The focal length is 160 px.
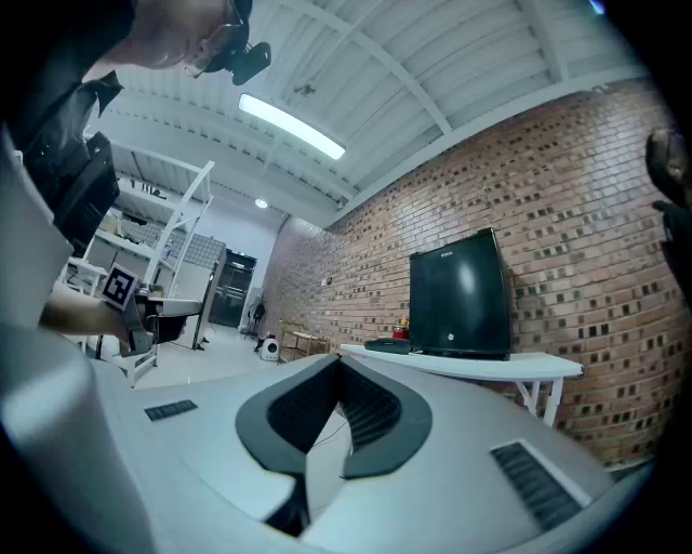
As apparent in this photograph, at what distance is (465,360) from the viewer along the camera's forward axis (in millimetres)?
434

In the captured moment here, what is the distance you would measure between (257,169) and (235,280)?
4.734m

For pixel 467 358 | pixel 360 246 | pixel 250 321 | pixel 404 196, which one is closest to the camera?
pixel 467 358

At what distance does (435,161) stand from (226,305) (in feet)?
22.380

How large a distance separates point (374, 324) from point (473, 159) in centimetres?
162.8

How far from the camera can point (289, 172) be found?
7.305 ft

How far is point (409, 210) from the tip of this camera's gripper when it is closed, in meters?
1.584

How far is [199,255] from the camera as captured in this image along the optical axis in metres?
2.121

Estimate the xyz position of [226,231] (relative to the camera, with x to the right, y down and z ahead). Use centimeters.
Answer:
(-391.3, -147.3, 455.7)

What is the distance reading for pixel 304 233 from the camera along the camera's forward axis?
12.338 feet

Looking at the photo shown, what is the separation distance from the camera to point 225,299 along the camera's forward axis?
5.132m

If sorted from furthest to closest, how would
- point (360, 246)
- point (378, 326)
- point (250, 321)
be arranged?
point (250, 321) > point (360, 246) > point (378, 326)

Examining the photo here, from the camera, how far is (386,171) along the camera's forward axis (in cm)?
194.7

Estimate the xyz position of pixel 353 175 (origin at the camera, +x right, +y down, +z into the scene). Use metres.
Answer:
(0.103, -1.486, 2.201)

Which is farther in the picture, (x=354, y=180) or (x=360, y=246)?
(x=354, y=180)

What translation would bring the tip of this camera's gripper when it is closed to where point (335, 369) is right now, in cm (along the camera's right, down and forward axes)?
(0.0, 0.8, -0.8)

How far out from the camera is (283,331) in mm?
2084

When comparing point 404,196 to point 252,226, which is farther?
point 252,226

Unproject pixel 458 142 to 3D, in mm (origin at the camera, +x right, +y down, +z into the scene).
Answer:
(1054, -1250, 1087)

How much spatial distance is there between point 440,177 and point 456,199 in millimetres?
324

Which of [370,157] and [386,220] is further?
[370,157]

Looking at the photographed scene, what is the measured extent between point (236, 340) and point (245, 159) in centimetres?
392.5

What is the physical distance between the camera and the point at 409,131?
1.451 meters

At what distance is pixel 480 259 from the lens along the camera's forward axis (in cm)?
52.2

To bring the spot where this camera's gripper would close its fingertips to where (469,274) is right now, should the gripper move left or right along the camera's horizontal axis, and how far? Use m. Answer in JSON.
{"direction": "right", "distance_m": 0.486}

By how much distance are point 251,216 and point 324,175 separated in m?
4.187

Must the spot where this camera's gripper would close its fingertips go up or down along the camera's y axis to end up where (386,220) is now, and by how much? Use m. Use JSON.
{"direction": "up", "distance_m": 0.639}
